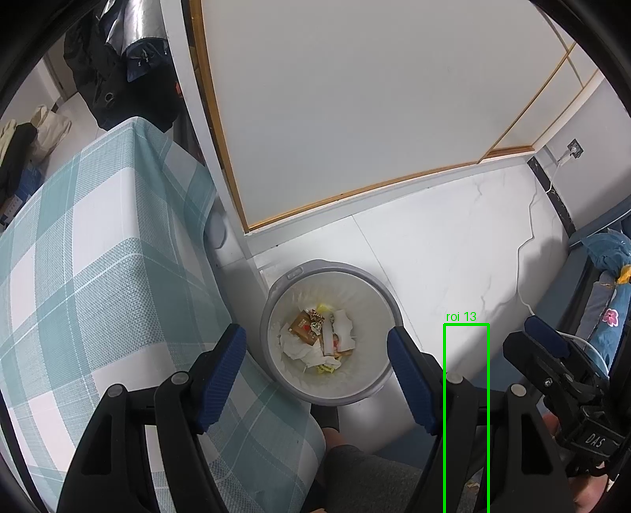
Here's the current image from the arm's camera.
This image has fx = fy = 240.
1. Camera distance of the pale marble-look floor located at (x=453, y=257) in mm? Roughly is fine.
Approximately 635mm
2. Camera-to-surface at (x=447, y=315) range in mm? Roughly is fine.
Approximately 582mm
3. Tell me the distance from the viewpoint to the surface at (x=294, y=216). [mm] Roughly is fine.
Approximately 492mm
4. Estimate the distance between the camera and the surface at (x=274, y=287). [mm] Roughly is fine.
Approximately 333mm
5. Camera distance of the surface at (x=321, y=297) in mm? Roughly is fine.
Approximately 503mm
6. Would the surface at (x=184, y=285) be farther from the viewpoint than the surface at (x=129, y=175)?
Yes
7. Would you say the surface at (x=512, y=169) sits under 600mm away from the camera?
No
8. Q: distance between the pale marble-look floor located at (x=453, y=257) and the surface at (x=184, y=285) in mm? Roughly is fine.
Approximately 689mm
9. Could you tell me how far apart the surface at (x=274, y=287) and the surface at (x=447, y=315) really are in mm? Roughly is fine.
Approximately 493mm
